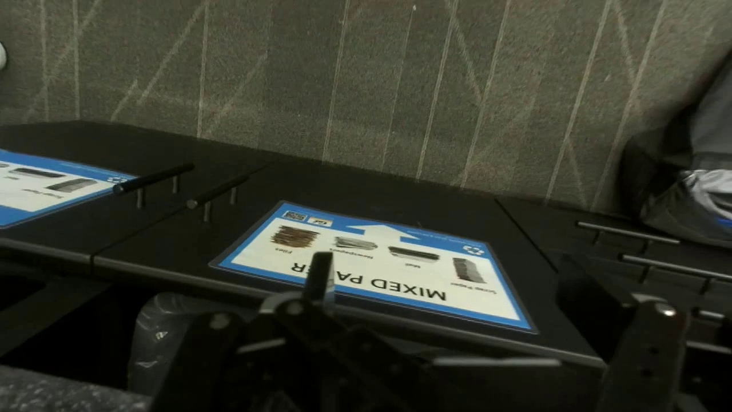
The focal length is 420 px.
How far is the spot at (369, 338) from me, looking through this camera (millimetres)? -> Approximately 95 mm.
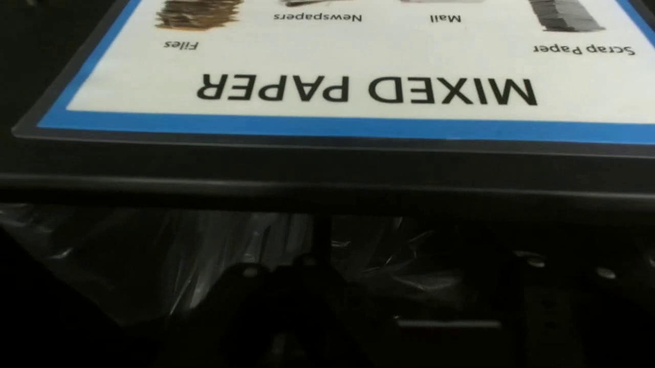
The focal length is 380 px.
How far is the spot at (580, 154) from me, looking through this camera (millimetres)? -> Approximately 143 mm.
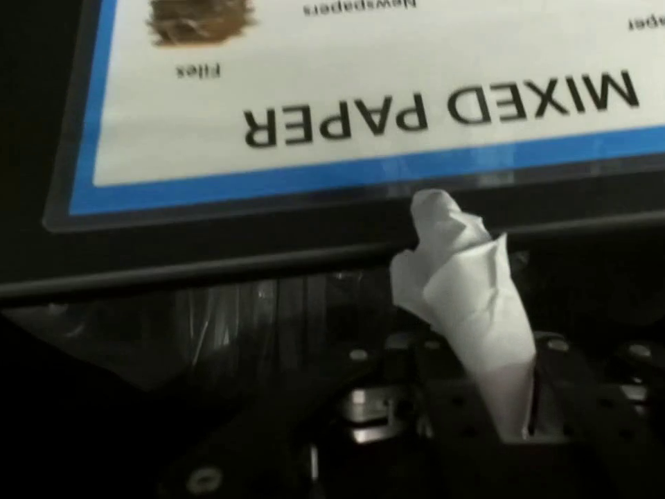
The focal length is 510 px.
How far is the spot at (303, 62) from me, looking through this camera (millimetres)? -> Approximately 204 mm.
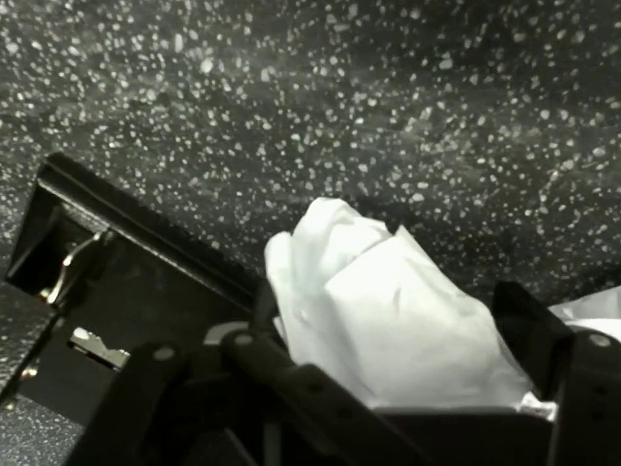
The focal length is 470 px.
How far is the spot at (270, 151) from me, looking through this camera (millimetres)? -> Approximately 154 mm.
